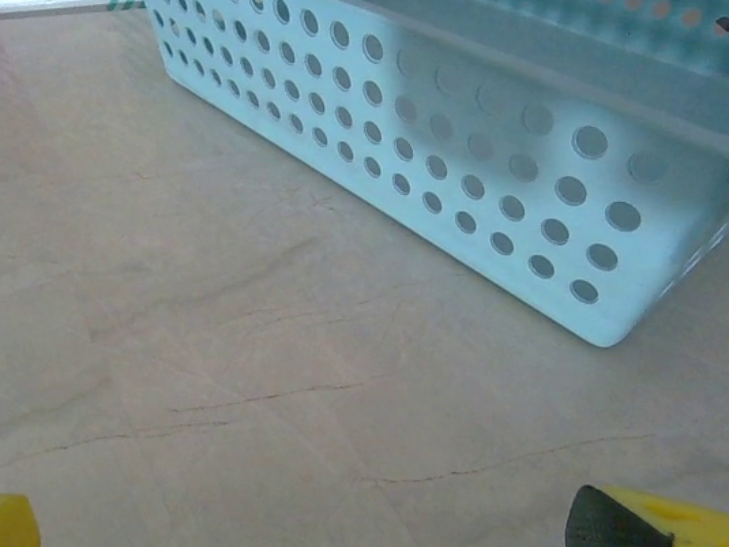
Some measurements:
Operator: How far would my fingertips travel in a straight line to get to the light-blue basket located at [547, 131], in m?
Robot: 0.12
